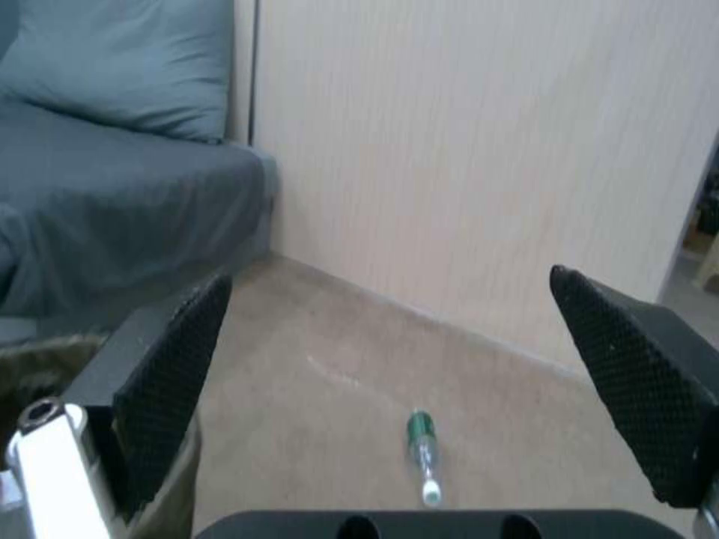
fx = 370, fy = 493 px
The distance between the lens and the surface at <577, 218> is 1.00 meters.
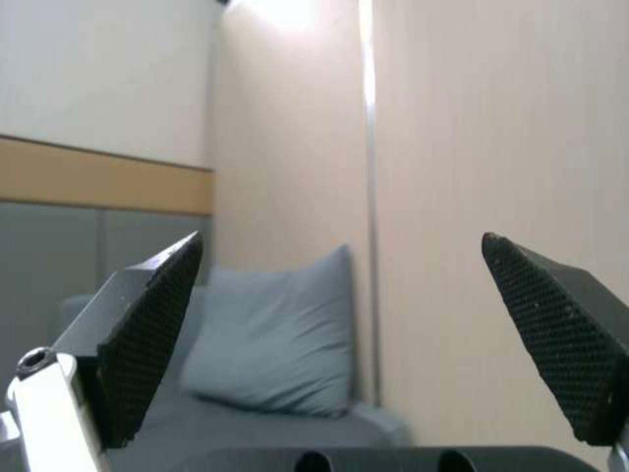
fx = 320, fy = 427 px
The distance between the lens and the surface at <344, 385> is 0.94 meters.
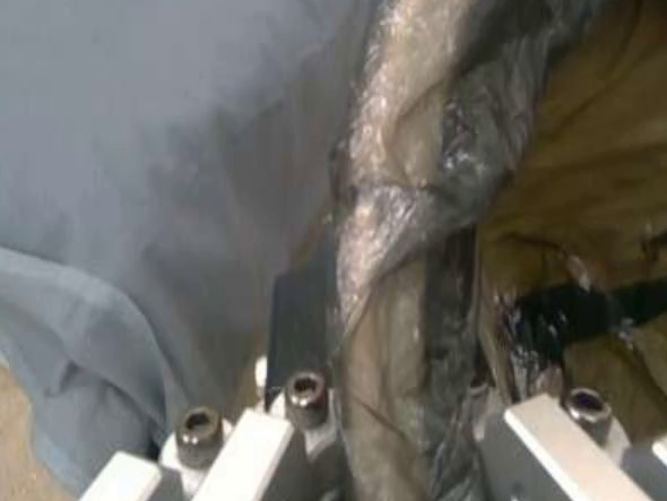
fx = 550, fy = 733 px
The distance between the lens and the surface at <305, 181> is 0.45 meters.
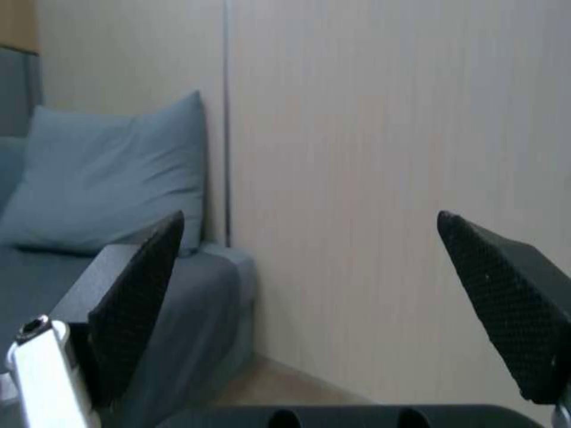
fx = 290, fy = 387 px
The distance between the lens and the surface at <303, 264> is 0.90 meters.
